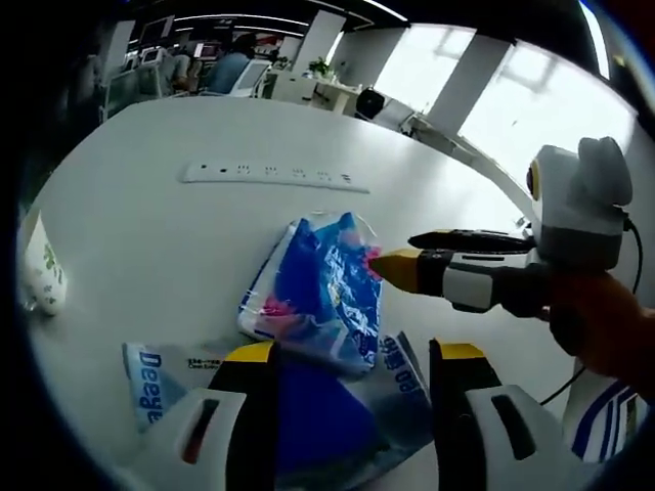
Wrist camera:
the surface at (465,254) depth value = 12.7 cm
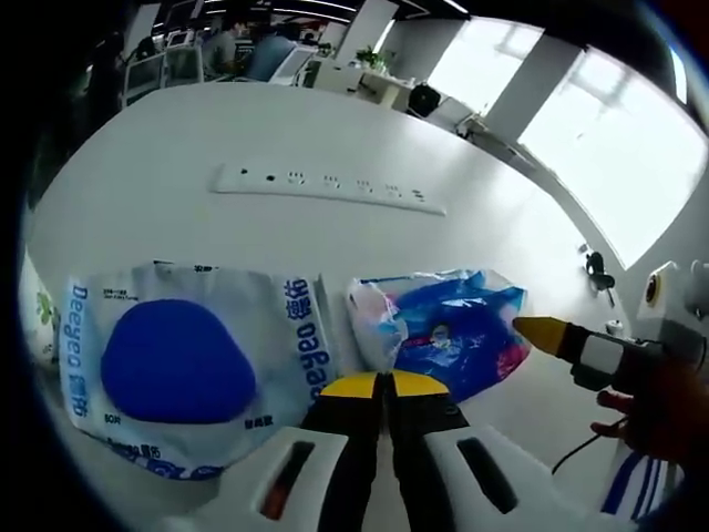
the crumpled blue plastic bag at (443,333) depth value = 13.9 cm
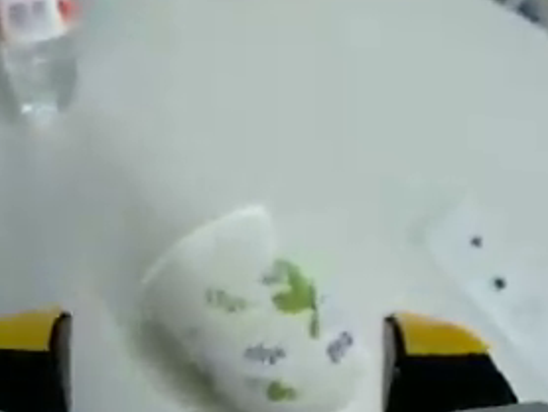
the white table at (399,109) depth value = 34.4 cm
